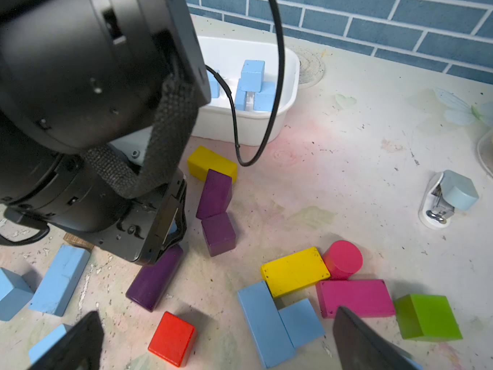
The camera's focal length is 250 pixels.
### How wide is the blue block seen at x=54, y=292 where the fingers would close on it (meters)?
0.033 meters

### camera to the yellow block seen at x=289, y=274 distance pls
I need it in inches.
9.3 inches

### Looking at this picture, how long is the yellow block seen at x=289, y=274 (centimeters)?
6.0 centimeters

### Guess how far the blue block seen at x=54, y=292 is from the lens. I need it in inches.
9.3 inches

